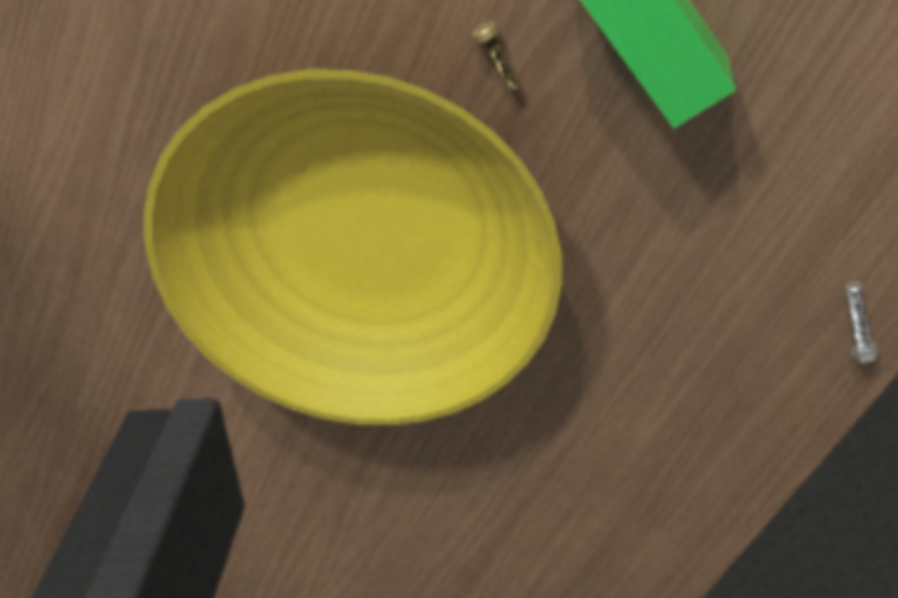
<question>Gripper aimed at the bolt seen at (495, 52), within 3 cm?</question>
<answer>no</answer>
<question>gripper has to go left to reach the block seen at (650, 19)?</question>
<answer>no</answer>
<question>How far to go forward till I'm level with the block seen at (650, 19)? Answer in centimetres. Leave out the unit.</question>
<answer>22.7</answer>
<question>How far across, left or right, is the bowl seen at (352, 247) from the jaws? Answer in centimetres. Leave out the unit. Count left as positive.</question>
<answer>8.5</answer>
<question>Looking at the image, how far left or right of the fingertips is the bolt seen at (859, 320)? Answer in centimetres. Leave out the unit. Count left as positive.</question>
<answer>-11.9</answer>
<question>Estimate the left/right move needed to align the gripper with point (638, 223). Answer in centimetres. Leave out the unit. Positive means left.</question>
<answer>-2.9</answer>
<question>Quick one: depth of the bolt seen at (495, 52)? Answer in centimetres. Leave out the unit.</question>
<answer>37.8</answer>
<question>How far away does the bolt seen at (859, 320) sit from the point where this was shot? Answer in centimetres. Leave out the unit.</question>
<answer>42.9</answer>
